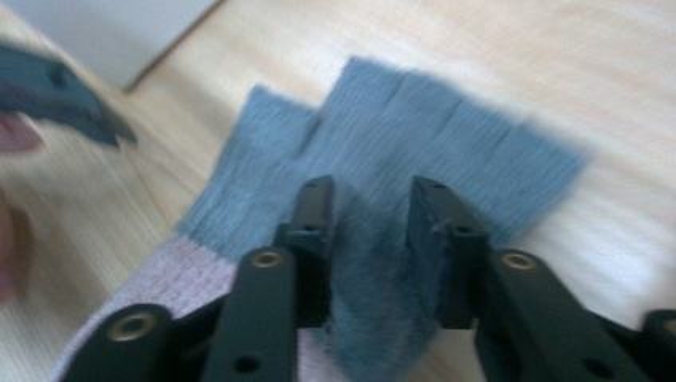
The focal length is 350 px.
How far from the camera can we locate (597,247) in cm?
12.0

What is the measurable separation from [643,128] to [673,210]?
33 mm

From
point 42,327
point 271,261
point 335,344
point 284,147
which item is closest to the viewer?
point 271,261

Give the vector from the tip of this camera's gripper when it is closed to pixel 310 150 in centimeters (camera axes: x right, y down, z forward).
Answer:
(-1.8, -2.0, 0.5)

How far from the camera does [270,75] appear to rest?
6.75 inches

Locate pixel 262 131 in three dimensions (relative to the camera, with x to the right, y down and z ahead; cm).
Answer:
(-2.6, -2.1, 12.2)

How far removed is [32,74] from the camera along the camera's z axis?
0.07m

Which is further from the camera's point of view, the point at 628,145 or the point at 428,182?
the point at 628,145

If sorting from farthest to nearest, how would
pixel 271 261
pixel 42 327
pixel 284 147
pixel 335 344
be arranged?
pixel 42 327 > pixel 284 147 > pixel 335 344 > pixel 271 261

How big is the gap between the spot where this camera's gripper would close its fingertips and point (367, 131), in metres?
0.03

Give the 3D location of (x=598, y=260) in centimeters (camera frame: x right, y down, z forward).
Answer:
(9.0, 2.4, 11.8)

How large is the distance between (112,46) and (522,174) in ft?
0.61

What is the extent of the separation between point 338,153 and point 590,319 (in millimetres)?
78

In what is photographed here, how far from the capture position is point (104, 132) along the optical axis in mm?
85

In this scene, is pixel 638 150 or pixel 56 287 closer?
pixel 638 150

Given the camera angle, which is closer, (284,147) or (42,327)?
(284,147)

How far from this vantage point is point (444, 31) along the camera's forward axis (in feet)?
0.53

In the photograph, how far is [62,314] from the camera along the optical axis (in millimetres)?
147

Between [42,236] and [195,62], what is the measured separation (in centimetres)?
11.2

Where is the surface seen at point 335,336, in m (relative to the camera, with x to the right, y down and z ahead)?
(0.000, 0.038, 0.090)

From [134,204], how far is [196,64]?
7.9cm

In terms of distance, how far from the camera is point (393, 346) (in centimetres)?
9.1

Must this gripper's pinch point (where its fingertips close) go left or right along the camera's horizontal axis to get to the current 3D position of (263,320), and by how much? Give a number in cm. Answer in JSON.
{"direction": "left", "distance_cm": 2.0}

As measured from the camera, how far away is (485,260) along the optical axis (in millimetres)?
71

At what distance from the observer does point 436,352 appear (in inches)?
4.60

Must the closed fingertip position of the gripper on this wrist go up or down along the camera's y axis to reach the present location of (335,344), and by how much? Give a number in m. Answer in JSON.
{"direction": "down", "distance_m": 0.034}

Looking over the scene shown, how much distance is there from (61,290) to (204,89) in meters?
0.11
